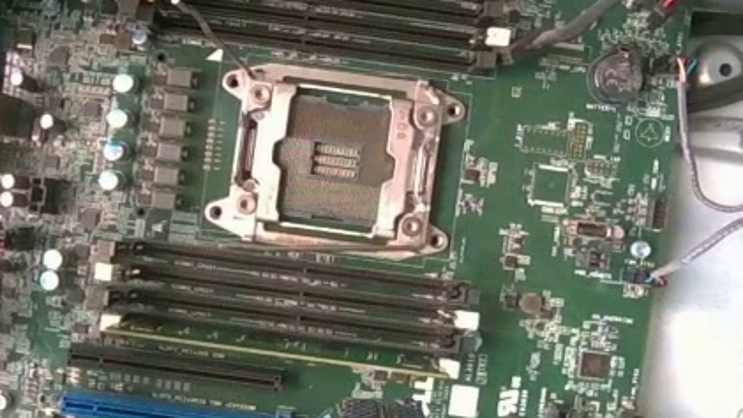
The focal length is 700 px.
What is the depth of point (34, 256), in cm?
29.7
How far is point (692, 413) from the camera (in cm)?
31.4
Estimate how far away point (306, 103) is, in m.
0.294
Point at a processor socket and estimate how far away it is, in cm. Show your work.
Location: (336, 147)
Opposite edges: (236, 151), (435, 172)
Size in pixels = sqrt((435 - 236)^2 + (172 - 151)^2) = 200 px
Actual size ≈ 8.4 cm
Distance from the camera = focal length * actual size / size in pixels = 700 * 8.4 / 200 = 29.4 cm
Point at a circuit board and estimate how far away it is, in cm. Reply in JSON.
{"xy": [187, 283], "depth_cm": 29.5}
